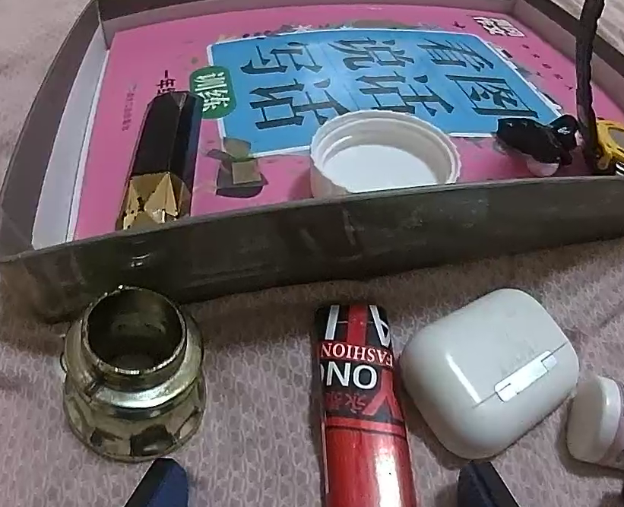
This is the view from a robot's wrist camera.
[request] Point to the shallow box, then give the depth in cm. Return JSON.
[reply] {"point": [373, 248], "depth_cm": 13.9}
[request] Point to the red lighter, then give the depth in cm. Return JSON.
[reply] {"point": [365, 438], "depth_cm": 11.6}
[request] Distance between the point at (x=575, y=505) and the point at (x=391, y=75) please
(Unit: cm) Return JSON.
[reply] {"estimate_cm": 20.2}
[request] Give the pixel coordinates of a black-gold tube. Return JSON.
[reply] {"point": [160, 156]}
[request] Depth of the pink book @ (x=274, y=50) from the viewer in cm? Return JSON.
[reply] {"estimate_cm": 23.9}
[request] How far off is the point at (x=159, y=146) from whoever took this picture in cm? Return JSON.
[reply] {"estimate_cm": 14.7}
